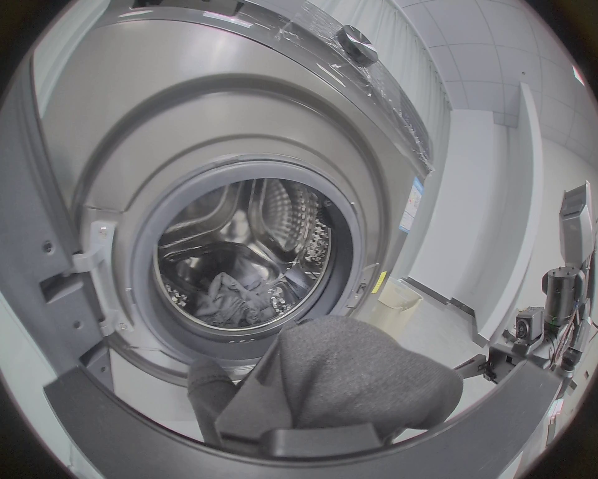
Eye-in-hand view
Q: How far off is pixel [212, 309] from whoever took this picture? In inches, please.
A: Somewhere near 11.3 inches.
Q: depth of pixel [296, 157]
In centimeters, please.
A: It's 14.9 centimeters away.
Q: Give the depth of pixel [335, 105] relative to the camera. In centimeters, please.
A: Approximately 13.7 centimeters.
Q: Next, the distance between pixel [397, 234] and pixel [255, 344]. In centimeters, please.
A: 34.7 centimeters or so.
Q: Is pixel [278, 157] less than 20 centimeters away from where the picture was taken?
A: Yes
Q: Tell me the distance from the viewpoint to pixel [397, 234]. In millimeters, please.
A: About 291 millimeters from the camera.
